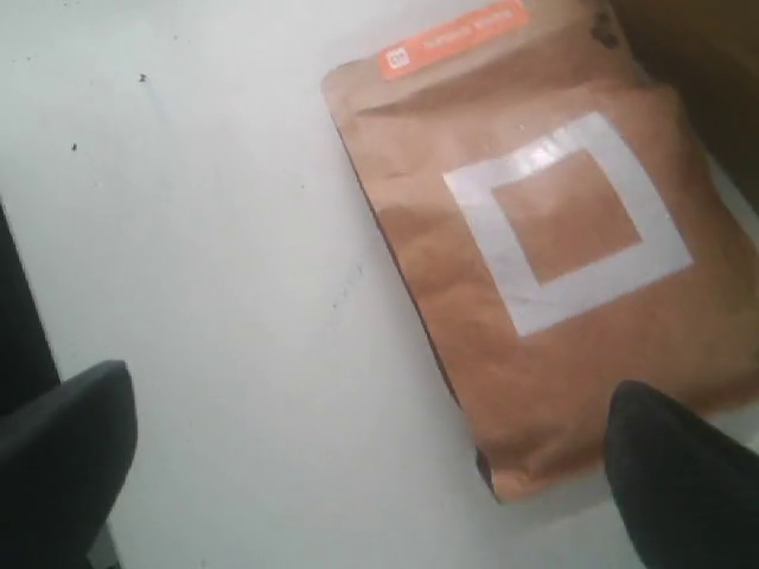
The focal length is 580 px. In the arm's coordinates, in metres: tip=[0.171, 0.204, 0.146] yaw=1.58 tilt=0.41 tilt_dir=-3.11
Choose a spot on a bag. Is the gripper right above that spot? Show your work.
Bag: at (573, 255)
Spot straight below the gripper: (372, 349)
Error right in the picture ~ 0.069 m
Error up in the picture ~ 0.039 m
Picture right, in the arm's axes = (cos(yaw), sin(yaw)) = (cos(1.58), sin(1.58)) = (-0.009, 1.000)
Picture up, in the arm's axes = (-sin(yaw), cos(yaw)) = (-1.000, -0.009)
Move = error right * picture right + error up * picture up = 0.069 * (-0.009, 1.000) + 0.039 * (-1.000, -0.009) = (-0.040, 0.069) m
Goal = tip + move = (0.171, 0.204) + (-0.040, 0.069) = (0.131, 0.273) m
Distance to move = sqrt((-0.040)**2 + 0.069**2) = 0.080 m
Lined up (within 0.02 m)? 0.080 >= 0.02, so no
